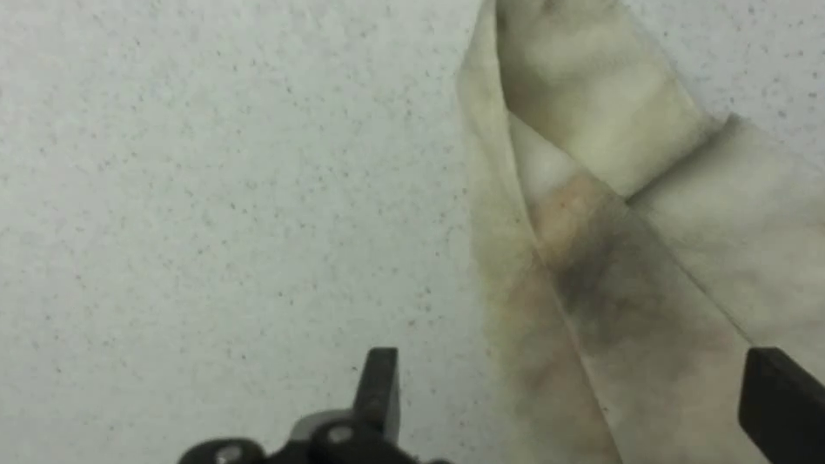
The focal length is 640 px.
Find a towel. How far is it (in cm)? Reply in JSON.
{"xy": [667, 319], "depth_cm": 26.8}
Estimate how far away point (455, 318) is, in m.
0.29
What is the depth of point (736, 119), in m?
0.25
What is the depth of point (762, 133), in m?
0.24
